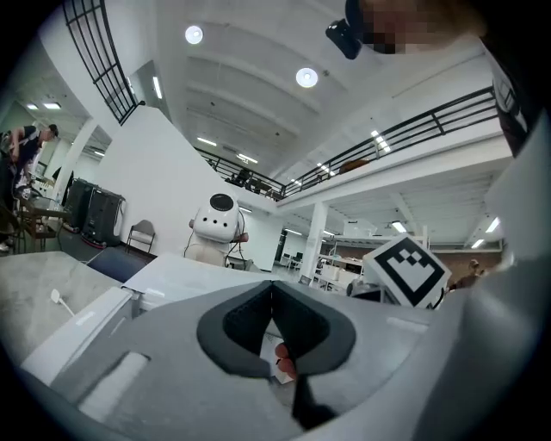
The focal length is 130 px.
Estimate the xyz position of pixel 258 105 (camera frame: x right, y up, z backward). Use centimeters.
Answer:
(-55.6, 399.1, -368.2)

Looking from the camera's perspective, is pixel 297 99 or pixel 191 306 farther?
pixel 297 99

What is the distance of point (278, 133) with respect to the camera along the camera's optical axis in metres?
4.66

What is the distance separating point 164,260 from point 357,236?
2.36m

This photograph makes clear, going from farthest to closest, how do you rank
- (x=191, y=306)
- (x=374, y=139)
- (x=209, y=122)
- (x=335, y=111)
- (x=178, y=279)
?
(x=209, y=122), (x=335, y=111), (x=374, y=139), (x=178, y=279), (x=191, y=306)

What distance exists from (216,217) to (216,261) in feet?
1.12

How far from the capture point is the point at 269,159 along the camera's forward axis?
6010 millimetres

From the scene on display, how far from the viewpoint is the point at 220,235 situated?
2.662ft

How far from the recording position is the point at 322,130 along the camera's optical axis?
3729mm

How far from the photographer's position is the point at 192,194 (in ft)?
8.53

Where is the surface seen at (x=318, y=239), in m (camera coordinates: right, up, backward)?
(0.930, -0.423, -2.687)

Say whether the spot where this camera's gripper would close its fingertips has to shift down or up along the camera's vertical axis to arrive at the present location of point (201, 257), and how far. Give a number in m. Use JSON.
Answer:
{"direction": "down", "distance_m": 0.223}

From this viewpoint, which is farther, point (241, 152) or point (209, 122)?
point (241, 152)

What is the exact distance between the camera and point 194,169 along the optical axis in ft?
8.46

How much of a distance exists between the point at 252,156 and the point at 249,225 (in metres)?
3.58

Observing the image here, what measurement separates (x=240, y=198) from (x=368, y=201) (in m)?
3.79

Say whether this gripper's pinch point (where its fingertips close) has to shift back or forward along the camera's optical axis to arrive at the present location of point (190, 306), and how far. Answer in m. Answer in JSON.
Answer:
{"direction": "back", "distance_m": 0.049}

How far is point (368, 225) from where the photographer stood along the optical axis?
187.4cm

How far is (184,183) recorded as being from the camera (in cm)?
248.2

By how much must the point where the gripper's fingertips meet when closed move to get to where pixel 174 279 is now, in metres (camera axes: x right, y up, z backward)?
(-0.215, -0.071, -0.106)

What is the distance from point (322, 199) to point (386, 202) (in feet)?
5.06

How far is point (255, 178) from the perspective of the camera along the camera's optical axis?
15.647ft

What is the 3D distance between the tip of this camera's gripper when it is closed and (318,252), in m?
2.83

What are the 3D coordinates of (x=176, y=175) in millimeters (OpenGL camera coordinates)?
(-2134, 965, -2377)

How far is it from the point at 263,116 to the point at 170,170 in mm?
3731

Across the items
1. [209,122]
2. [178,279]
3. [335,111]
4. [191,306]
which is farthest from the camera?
[209,122]
